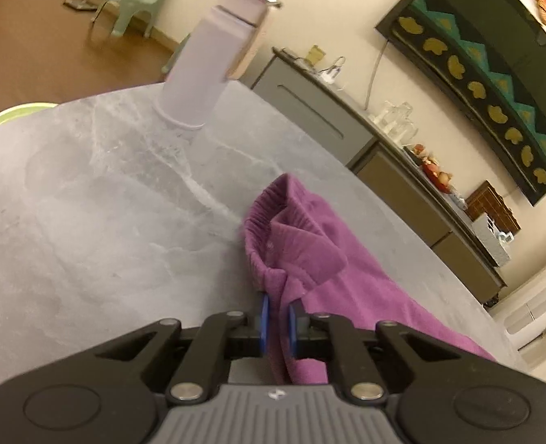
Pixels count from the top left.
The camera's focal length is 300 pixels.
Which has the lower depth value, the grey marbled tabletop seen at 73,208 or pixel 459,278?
grey marbled tabletop seen at 73,208
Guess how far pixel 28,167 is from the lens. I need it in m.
0.168
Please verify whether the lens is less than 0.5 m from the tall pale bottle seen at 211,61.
Yes
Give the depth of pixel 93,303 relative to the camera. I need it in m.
0.149
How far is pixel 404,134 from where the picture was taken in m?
1.427
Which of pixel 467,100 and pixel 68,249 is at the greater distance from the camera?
pixel 467,100
